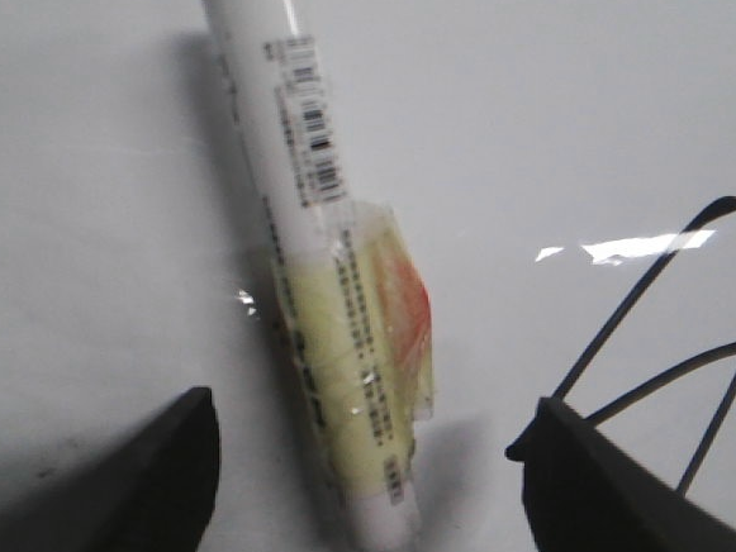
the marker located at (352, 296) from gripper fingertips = 3 centimeters
